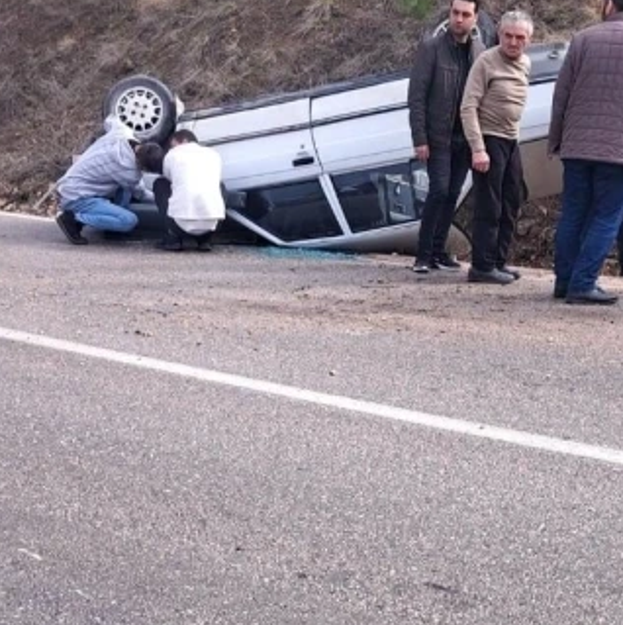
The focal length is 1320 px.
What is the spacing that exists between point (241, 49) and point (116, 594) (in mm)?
14750

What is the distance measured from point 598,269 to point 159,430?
345 centimetres

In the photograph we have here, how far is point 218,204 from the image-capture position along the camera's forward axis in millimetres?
10299

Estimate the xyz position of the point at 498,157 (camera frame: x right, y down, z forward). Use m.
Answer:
(1.19, -0.98, 8.34)

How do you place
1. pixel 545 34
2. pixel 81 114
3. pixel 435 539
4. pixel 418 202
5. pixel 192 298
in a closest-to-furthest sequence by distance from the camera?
pixel 435 539 < pixel 192 298 < pixel 418 202 < pixel 545 34 < pixel 81 114

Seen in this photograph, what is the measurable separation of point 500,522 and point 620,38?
13.3 feet

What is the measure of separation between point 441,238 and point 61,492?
4970mm

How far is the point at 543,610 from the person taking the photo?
142 inches

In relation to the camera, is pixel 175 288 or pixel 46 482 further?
pixel 175 288

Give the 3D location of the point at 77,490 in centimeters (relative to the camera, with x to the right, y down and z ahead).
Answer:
(-81, 61, 458)

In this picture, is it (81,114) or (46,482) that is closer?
(46,482)

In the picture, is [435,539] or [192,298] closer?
[435,539]

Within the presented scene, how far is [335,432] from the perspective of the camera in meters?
5.16

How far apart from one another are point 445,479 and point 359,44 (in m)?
12.4

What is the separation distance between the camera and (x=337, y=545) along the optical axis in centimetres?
407

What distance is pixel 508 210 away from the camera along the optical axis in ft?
28.4

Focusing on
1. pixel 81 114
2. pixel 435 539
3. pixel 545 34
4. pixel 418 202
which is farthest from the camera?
pixel 81 114

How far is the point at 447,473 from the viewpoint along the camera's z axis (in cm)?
467

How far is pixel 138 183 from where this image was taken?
1092 centimetres

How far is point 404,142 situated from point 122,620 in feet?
23.5

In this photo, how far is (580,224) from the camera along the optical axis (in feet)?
25.6

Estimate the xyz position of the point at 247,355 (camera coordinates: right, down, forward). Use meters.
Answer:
(-0.31, 0.21, 6.40)

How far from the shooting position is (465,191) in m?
10.0
